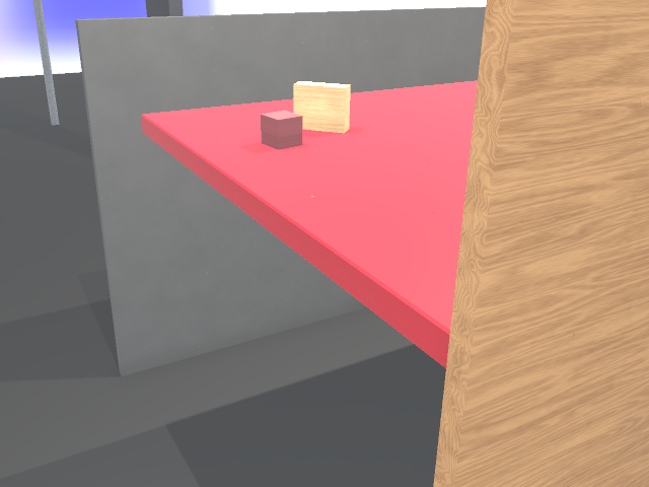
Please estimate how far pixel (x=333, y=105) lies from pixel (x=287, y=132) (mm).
101

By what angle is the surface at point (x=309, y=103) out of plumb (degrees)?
0

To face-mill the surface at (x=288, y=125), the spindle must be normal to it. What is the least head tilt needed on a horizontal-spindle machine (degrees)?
0

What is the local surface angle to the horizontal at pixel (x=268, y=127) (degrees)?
90

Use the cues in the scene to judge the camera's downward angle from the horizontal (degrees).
24

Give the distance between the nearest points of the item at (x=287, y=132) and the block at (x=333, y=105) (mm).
56

